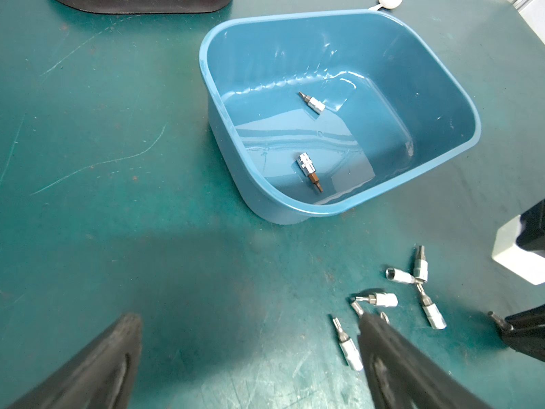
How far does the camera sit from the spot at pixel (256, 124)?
8.8 in
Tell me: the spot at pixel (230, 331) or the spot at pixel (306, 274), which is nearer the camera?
the spot at pixel (230, 331)
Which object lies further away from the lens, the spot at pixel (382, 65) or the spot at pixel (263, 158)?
the spot at pixel (382, 65)
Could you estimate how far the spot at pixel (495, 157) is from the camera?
13.0 in
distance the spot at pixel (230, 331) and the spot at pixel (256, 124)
6.7 in
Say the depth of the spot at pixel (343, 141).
9.9 in
